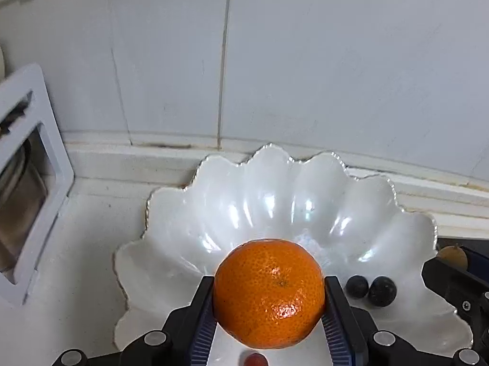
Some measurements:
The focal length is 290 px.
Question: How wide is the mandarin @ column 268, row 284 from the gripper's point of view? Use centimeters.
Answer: The width across the mandarin @ column 268, row 284 works out to 4.0 centimeters.

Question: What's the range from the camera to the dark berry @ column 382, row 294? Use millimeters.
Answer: Measured from the camera, the dark berry @ column 382, row 294 is 244 millimeters away.

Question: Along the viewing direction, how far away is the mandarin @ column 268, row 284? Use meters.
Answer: Along the camera's viewing axis, the mandarin @ column 268, row 284 is 0.098 meters out.

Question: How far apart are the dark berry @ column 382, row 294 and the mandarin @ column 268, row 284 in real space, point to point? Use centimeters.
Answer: Measured point to point, the dark berry @ column 382, row 294 and the mandarin @ column 268, row 284 are 18.6 centimeters apart.

